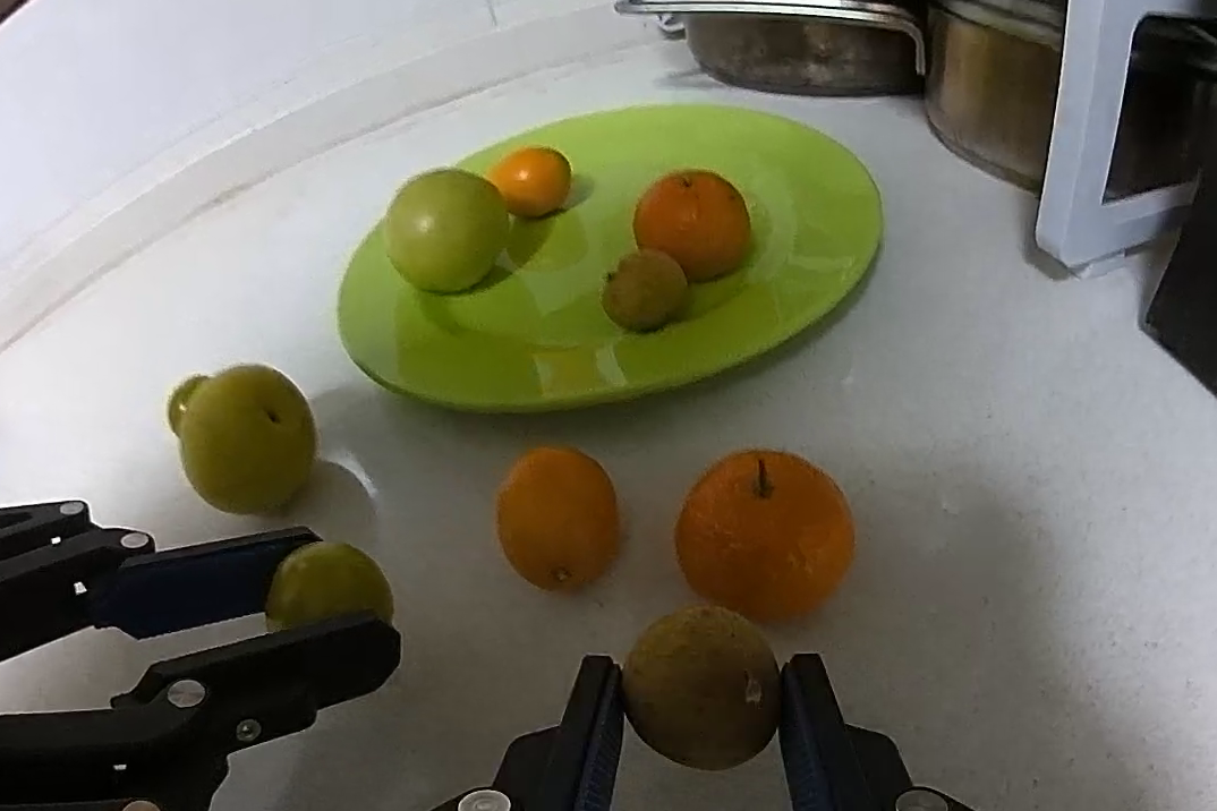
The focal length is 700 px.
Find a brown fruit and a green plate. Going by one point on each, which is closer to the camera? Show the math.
Brown fruit: pixel (699, 681), depth ≈ 10.8 cm
Green plate: pixel (522, 343), depth ≈ 23.5 cm
Comparison: 10.8 < 23.5
Closer to the camera: brown fruit
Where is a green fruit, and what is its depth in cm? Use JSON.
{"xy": [448, 221], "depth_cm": 23.5}
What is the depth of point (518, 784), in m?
0.085
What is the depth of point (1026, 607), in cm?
16.3
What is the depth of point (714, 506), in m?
0.153
